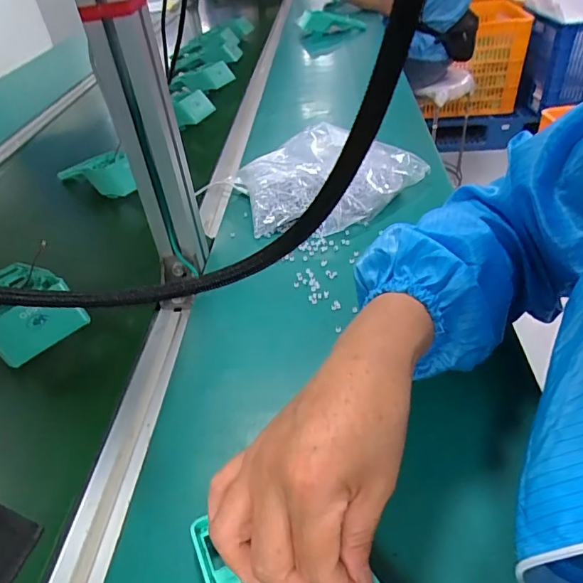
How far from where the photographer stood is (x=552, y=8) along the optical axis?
2.06 meters

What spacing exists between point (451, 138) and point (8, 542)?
252.8 centimetres

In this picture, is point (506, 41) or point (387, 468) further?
point (506, 41)

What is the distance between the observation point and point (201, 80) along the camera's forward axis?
38.42 inches

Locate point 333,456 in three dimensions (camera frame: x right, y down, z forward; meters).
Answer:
(0.019, 0.075, 0.214)

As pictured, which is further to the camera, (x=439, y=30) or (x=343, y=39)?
(x=439, y=30)

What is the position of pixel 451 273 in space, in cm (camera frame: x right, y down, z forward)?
(9.9, -1.1, 29.1)

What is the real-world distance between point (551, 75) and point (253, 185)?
2089mm

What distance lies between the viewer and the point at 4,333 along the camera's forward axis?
40.9 cm

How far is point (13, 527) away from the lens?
19.6 cm

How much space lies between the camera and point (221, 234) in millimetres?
572

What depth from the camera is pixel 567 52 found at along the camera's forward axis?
2040 mm

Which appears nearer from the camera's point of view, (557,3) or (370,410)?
(370,410)

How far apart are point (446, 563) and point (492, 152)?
7.759 feet

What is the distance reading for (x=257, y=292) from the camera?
48.1 centimetres

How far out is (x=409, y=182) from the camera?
606mm

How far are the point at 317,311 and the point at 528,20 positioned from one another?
89.80 inches

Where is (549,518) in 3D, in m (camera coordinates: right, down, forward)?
(0.113, 0.100, 0.207)

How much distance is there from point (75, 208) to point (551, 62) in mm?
2156

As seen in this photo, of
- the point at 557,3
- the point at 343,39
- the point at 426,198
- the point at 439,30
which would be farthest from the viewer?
the point at 557,3

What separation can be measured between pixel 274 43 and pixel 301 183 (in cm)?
96.0

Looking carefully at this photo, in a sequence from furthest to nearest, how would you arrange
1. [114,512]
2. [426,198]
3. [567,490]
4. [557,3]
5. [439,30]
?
[557,3], [439,30], [426,198], [114,512], [567,490]

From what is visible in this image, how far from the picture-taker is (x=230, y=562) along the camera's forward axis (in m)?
0.23
